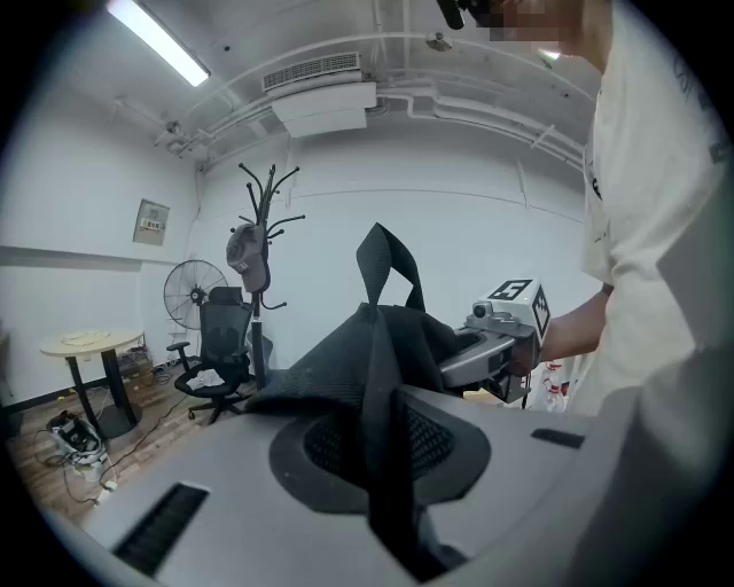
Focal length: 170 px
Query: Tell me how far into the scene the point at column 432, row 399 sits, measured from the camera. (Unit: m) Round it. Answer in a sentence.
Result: In this image, the depth of the point at column 432, row 399 is roughly 0.08 metres.
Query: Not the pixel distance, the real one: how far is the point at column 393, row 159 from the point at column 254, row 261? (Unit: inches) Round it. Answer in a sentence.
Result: The estimated distance from the point at column 254, row 261 to the point at column 393, row 159 is 67 inches.
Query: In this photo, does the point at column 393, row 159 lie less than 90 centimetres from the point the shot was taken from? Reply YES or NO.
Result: NO
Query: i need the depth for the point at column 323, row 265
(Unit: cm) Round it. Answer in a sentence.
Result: In this image, the depth of the point at column 323, row 265 is roughly 165 centimetres.
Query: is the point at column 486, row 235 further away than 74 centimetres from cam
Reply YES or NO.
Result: YES
